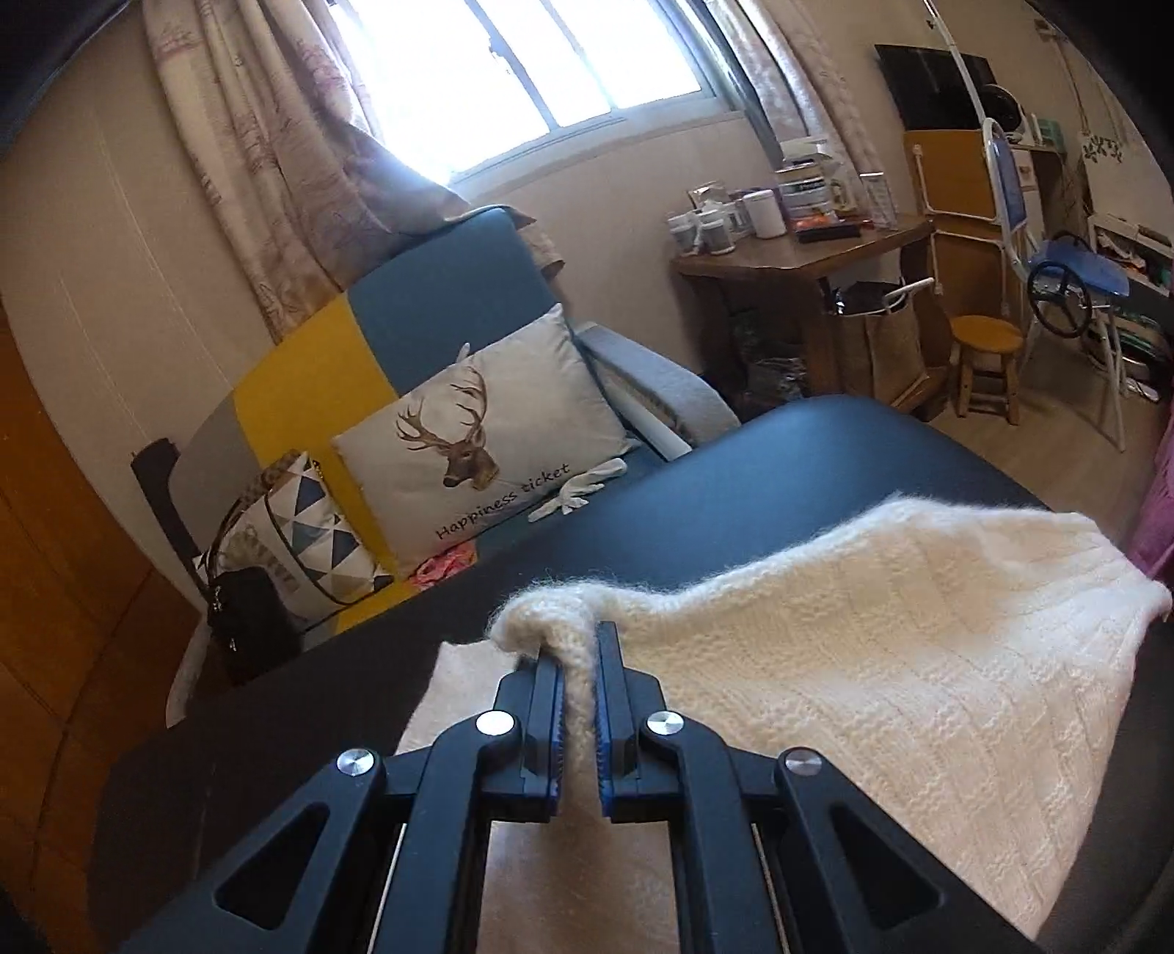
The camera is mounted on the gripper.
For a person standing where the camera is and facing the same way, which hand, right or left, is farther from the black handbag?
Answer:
Right.
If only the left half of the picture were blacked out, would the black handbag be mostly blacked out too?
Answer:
Yes.
